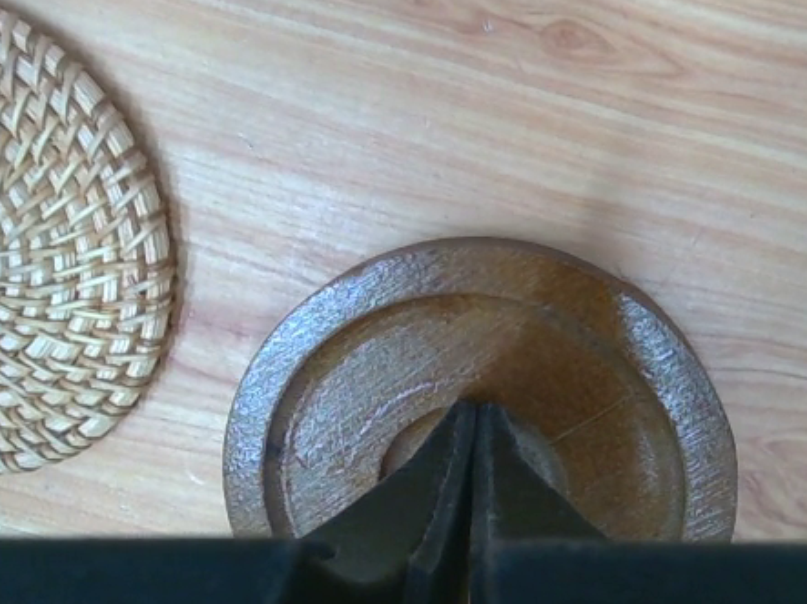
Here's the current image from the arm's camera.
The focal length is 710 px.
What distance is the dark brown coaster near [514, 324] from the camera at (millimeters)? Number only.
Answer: 142
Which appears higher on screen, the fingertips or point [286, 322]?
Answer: point [286, 322]
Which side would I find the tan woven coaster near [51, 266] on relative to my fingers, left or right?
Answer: left
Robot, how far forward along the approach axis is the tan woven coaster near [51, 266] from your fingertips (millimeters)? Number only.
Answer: 25
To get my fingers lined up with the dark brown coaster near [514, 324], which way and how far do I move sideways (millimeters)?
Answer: right: 8
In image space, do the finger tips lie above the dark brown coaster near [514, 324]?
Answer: no
